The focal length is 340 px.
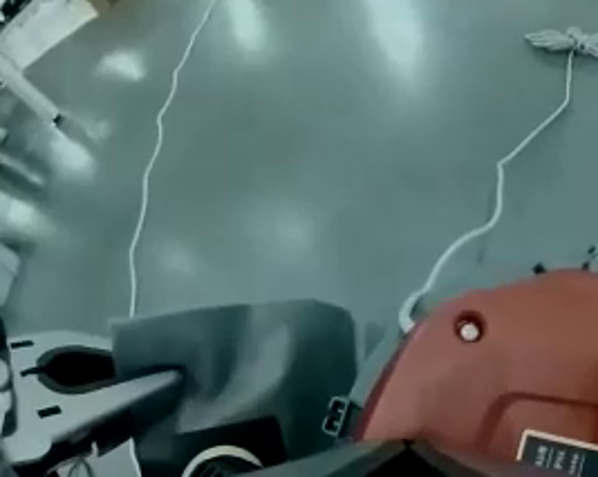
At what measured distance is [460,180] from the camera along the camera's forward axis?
589mm

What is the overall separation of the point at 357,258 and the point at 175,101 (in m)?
0.780

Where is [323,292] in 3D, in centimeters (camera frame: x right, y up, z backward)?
(4.1, -9.4, -59.8)

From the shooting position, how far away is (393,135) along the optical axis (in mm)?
691

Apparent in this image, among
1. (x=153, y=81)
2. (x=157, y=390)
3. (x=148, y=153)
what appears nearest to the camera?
(x=157, y=390)

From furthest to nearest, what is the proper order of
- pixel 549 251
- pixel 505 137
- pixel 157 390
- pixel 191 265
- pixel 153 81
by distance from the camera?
pixel 153 81
pixel 191 265
pixel 505 137
pixel 549 251
pixel 157 390

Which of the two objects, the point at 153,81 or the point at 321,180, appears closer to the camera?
the point at 321,180

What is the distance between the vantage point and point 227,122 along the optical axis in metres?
0.894

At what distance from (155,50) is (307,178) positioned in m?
0.989

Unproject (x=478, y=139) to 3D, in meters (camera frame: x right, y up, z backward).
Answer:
(0.349, 0.210, -0.613)

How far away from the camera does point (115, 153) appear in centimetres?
103.2

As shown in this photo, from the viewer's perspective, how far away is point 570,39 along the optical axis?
0.621 meters

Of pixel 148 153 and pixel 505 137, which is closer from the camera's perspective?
pixel 505 137

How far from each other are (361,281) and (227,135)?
524mm

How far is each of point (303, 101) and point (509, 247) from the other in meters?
0.590

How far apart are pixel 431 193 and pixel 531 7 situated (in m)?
0.749

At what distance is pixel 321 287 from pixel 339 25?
79.5 cm

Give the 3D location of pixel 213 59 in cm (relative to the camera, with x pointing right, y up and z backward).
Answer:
(-28.8, 56.3, -107.0)

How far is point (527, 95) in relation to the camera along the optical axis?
0.620 m

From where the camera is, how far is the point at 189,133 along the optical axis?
931 millimetres

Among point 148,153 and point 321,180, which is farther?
point 148,153

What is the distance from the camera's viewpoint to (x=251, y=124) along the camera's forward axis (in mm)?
856

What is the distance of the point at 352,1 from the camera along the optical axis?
0.995m
